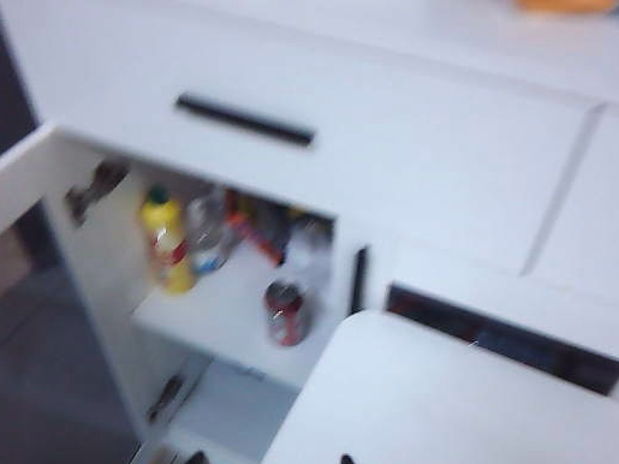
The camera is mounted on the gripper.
- dist point <447, 207> to point <112, 322>? (Unit: meters) Round it.
- 0.68 metres.
- Checking: how far is point <436, 304> from my camera right now? (Unit: meters) Round it.
- 0.61 metres.
- For the log: distance between point <436, 304> and point <585, 200>? (Unit: meters) Round it.
- 0.21 metres.
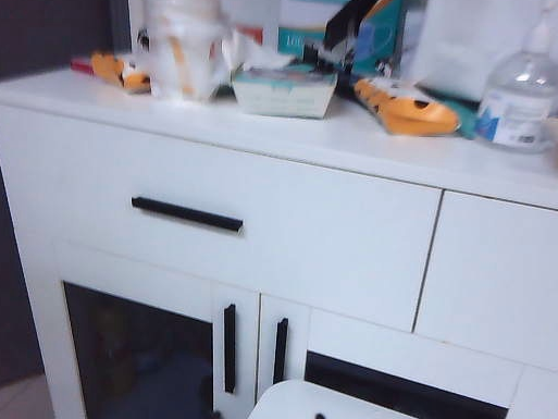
- dist point <188, 52> to point <315, 58>? (Unit: meters) Round it.
- 0.22 metres.
- Checking: how far is point <315, 58> from my camera right now? (Unit: meters) Round it.
- 0.76 metres.
- For the log: distance between point <480, 194> and point <74, 304>? (Unit: meters) Round it.
- 0.65 metres.
